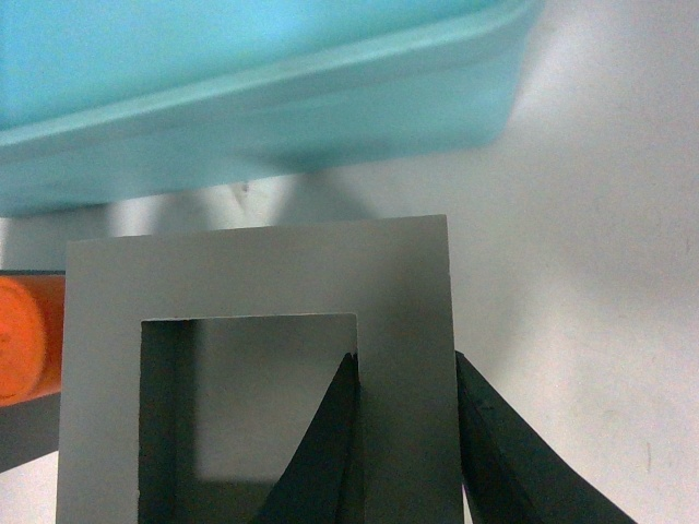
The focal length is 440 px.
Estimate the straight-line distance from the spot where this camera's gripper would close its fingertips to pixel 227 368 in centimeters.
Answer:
4.0

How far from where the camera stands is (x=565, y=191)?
0.17 metres

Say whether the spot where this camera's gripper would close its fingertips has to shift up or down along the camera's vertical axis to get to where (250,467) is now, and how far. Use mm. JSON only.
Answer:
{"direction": "down", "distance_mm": 27}

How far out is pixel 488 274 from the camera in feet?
0.58

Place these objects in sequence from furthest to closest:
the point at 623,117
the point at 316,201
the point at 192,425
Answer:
the point at 316,201 → the point at 623,117 → the point at 192,425

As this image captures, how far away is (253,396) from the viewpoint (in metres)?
0.11

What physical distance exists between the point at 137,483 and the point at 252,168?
0.433 feet

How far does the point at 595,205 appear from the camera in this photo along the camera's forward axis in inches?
6.46

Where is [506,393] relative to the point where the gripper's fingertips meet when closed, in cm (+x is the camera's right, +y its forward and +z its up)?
(5.5, 7.5, -2.9)

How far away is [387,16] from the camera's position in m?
0.19

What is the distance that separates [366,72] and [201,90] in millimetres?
42

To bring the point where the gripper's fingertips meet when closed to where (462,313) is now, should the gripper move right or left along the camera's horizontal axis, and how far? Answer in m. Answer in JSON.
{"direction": "right", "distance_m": 0.039}

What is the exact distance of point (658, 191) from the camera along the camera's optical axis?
158 millimetres

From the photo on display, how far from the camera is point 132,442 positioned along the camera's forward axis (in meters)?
0.09

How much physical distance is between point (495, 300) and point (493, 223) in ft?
0.10

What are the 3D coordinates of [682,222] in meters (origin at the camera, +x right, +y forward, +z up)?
(0.119, 0.155, 0.016)

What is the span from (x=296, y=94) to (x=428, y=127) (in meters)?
0.06

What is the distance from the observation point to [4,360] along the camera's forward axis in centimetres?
15.6

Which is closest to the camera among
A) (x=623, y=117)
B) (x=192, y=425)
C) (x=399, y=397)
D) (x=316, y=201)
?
(x=399, y=397)

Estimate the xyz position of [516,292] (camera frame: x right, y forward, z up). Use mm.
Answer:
(66, 174, -10)

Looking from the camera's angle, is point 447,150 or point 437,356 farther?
point 447,150

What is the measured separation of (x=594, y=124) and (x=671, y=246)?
0.173 feet

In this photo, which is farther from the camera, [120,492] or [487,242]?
[487,242]

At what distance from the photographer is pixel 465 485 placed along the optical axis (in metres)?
0.09

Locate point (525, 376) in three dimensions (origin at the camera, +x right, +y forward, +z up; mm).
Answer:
(70, 172, -43)
